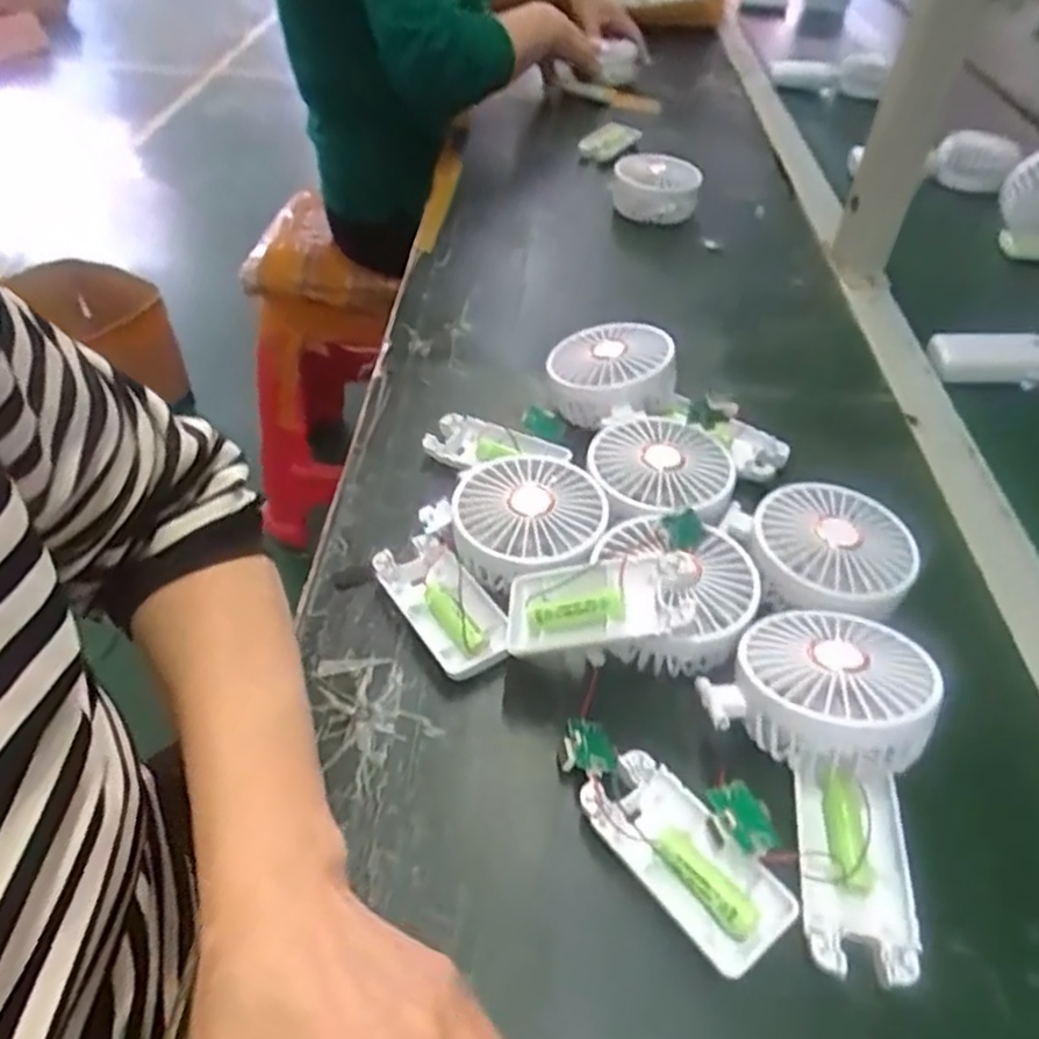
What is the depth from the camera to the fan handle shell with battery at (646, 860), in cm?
34.3
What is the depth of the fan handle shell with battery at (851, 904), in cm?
33.5
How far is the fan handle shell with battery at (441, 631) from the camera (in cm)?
43.6
